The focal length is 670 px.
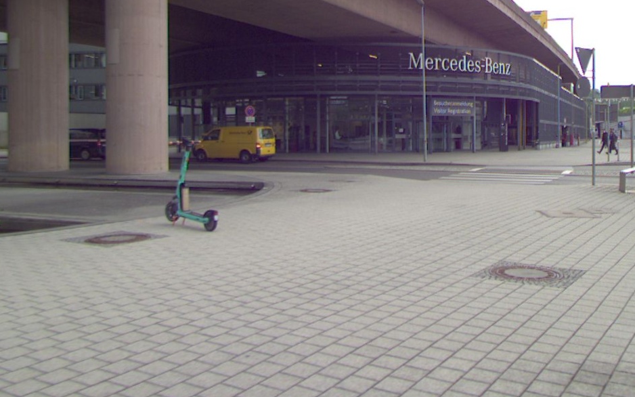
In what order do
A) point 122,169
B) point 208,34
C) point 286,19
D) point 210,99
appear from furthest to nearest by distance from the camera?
point 210,99, point 208,34, point 286,19, point 122,169

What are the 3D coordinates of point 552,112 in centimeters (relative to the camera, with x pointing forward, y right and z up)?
(6121, 2226, 782)

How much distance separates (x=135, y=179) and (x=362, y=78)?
25.2 m

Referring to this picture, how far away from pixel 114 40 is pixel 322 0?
13187 millimetres

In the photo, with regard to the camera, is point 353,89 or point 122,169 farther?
point 353,89

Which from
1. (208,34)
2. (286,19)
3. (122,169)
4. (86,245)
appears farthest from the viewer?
(208,34)

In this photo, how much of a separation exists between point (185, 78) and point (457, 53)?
2206cm

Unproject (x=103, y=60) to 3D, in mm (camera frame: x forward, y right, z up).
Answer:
(23102, -7028, 4443)

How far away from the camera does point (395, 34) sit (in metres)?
44.3

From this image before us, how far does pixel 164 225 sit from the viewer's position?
990cm

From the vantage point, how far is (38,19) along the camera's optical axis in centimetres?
2509

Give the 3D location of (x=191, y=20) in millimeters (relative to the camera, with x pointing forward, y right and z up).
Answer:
(47176, -8625, 11921)

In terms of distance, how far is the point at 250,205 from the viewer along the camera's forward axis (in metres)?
12.4

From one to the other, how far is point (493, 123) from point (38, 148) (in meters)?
40.5

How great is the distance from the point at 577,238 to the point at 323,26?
3379 cm

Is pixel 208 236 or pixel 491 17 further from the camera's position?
pixel 491 17

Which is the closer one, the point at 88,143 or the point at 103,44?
the point at 103,44

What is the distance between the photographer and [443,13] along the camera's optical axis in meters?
48.3

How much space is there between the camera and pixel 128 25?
22587 millimetres

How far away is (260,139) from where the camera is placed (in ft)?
121

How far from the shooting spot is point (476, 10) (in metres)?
48.8

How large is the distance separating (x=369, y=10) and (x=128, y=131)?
731 inches

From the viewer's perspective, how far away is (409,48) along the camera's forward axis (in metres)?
51.0
